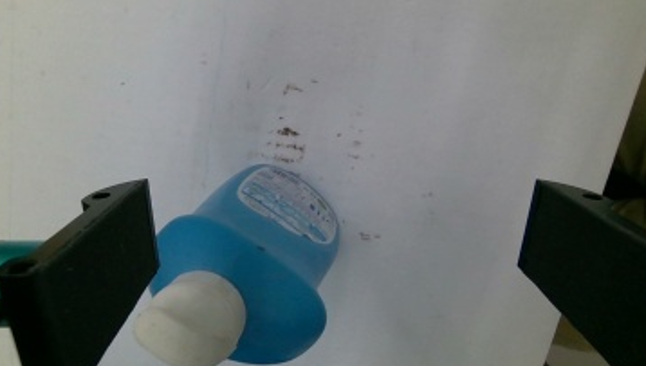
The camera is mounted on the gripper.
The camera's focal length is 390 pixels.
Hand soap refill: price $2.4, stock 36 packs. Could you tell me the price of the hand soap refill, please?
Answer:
$2.4
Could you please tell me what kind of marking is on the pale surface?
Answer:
Small dark smudges and specks
Given 560 millimeters, is the spot at pixel [125, 69] nearer the camera than that?
Answer:
Yep
In this picture, how far from the camera is the spot at pixel [127, 80]? Give it in millimeters.
Answer:
Approximately 310 millimeters
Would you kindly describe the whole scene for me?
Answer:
A blue bottle with a white cap and a worn label is on a pale surface with small dark smudges. Two black gripper jaws come in from the left and right edges. Part of a teal object shows at the far left.
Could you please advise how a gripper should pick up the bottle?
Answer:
Close the jaws gently on opposite sides of its body, without squeezing hard enough to deform it.
Estimate the camera's range to the bottle seen at [255, 267]. Give it in millimeters.
Answer:
Approximately 152 millimeters
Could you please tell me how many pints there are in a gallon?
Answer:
There are eight pints in a gallon.
